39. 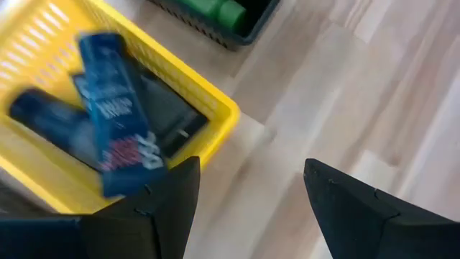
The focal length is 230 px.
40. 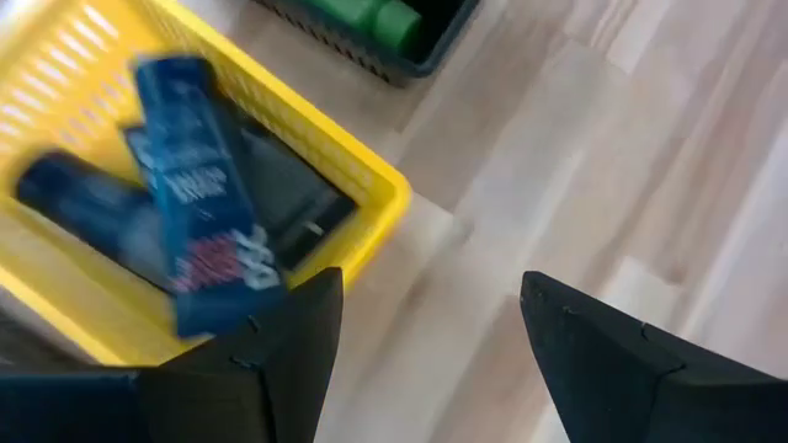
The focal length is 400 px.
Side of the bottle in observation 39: left.
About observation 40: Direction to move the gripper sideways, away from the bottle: right.
